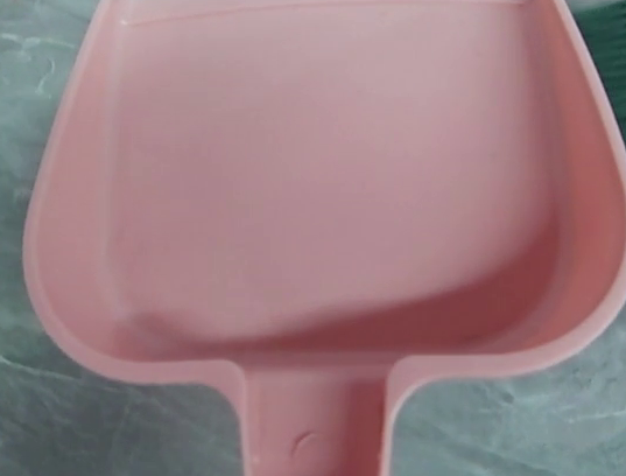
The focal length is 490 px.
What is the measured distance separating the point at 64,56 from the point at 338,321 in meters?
0.33

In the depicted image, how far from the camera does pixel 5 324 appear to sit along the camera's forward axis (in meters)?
0.22

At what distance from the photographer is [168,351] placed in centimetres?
10.9

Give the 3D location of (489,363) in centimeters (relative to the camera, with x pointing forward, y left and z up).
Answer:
(6.9, -2.7, -1.9)

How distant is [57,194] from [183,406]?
6.18 inches

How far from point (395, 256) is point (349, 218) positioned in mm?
14

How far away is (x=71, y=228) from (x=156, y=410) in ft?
0.48

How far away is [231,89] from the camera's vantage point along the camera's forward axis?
130 mm

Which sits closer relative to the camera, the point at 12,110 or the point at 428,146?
the point at 428,146

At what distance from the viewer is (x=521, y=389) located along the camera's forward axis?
0.27m

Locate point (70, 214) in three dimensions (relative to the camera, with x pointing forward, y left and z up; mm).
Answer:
(107, 58, 7)

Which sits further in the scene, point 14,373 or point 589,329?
point 14,373

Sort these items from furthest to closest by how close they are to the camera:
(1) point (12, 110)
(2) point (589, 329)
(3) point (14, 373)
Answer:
(1) point (12, 110) > (3) point (14, 373) > (2) point (589, 329)

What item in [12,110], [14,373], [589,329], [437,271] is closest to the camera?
[589,329]

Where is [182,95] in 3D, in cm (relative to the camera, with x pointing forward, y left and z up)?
(13.0, 3.7, 4.1)

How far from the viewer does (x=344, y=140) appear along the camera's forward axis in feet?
0.41

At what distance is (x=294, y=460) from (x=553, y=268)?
3.01 inches

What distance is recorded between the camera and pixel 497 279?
0.364 feet

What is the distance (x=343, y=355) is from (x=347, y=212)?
0.03 metres

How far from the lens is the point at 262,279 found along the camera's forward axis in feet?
0.38

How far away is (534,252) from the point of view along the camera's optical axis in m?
0.11

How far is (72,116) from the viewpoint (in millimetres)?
111

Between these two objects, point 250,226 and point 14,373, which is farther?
point 14,373
